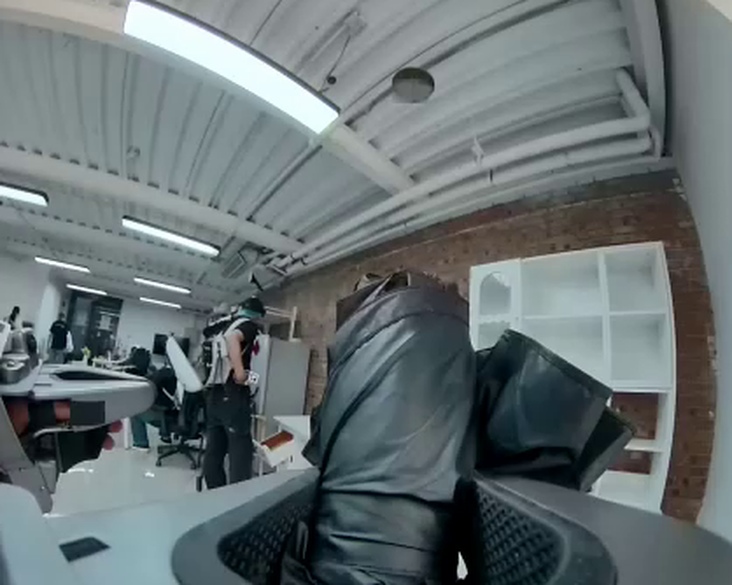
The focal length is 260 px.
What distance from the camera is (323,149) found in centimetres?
203.5

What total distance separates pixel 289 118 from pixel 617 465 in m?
2.45

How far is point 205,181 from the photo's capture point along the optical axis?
2.46m

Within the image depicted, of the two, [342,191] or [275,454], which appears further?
[342,191]

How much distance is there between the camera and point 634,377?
0.82m

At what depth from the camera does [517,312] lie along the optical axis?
3.897 feet

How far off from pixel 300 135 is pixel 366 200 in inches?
35.02

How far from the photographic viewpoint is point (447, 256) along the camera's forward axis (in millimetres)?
1988

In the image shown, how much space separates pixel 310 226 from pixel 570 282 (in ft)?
8.93

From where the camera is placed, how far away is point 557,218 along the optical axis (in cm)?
142.7

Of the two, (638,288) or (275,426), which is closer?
(638,288)

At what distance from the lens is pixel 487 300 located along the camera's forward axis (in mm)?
1330

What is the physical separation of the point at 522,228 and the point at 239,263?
354.3cm

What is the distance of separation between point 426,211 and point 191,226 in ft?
10.16

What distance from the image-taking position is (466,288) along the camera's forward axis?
1.78 meters

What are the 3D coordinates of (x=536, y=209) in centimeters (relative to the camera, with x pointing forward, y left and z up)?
(154.9, -109.9, 59.0)

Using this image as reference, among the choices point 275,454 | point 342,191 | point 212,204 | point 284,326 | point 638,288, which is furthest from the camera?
point 284,326

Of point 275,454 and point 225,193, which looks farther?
point 225,193

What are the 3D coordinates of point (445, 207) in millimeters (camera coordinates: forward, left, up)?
(1926, -579, 646)

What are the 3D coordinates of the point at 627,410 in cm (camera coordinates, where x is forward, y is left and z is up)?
(84.7, -128.1, -52.1)

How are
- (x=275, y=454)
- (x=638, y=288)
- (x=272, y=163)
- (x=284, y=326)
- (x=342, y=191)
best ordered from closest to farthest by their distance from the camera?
(x=638, y=288)
(x=275, y=454)
(x=272, y=163)
(x=342, y=191)
(x=284, y=326)

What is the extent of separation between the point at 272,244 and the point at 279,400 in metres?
1.89

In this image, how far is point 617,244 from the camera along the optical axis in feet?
3.68
